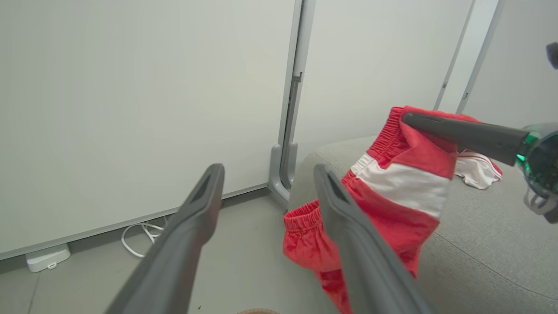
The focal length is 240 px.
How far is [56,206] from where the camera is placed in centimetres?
54.4

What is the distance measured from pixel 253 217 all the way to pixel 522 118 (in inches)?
51.79

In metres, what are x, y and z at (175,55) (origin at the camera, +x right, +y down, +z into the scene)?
(-0.249, -0.244, 0.557)

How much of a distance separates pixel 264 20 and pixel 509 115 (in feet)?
4.14

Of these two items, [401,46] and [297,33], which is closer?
[297,33]

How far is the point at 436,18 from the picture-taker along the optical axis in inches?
40.50

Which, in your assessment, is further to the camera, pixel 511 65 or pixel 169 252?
pixel 511 65

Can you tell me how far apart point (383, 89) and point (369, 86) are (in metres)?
0.10

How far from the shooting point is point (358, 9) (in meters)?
0.79

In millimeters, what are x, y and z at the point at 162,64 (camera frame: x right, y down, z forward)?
(-277, -221, 551)

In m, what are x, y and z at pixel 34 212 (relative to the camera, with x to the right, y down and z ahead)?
(-0.575, 0.130, 0.521)

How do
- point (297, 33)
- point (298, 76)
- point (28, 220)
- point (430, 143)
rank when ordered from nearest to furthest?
point (430, 143), point (28, 220), point (297, 33), point (298, 76)

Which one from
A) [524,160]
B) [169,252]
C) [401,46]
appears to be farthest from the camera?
[401,46]

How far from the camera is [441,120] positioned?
17.1cm

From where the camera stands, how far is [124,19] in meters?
0.47

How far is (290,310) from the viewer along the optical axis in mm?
565

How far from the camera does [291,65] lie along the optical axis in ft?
2.48

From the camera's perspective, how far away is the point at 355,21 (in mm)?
804

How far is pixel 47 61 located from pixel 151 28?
0.694 ft

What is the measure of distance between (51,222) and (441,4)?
5.240ft

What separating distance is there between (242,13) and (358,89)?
22.28 inches

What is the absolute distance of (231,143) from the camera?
0.75m

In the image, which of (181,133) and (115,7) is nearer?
(115,7)
